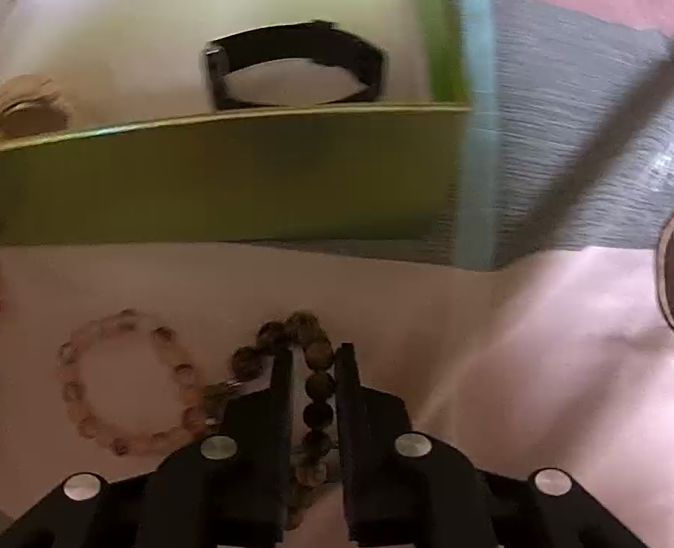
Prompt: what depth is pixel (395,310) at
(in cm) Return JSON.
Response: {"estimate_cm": 15.1}

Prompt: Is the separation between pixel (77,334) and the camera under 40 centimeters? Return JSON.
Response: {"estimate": true}

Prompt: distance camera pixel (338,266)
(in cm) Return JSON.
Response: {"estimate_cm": 15.7}

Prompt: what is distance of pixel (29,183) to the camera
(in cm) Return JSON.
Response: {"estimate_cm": 11.3}

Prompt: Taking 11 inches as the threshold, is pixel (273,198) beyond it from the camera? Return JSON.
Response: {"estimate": false}

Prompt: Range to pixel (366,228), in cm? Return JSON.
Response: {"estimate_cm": 15.1}

